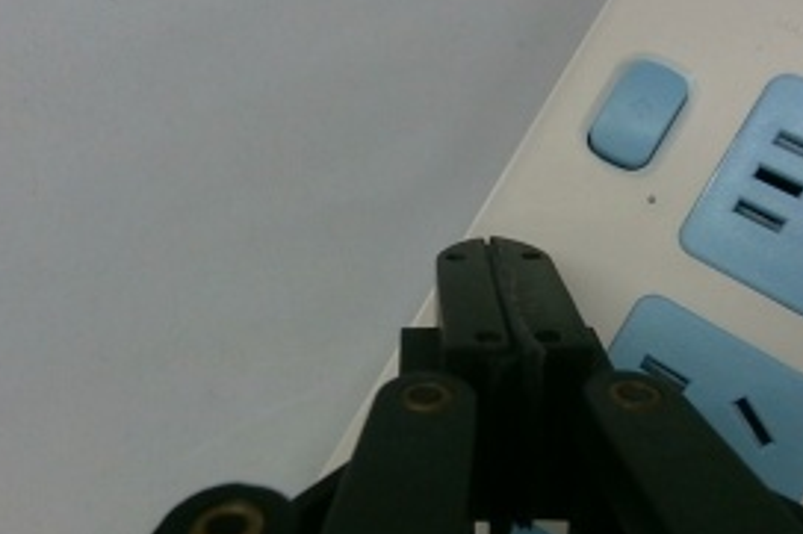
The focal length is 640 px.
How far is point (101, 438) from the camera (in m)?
0.161
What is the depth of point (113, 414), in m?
0.161
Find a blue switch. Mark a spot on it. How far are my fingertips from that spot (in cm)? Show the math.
Where the fingertips would meet: pixel (491, 290), depth: about 11.4 cm
Blue switch: pixel (639, 116), depth: about 10.7 cm
Forward = object depth - fingertip depth = 10.7 - 11.4 = -0.7 cm
Right of the fingertips: about 2.4 cm
Down from the fingertips: about -3.0 cm
Straight-line distance = sqrt(forward^2 + right^2 + down^2) = sqrt((-0.7)^2 + 2.4^2 + (-3.0)^2) = 3.9 cm
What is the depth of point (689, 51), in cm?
10.8
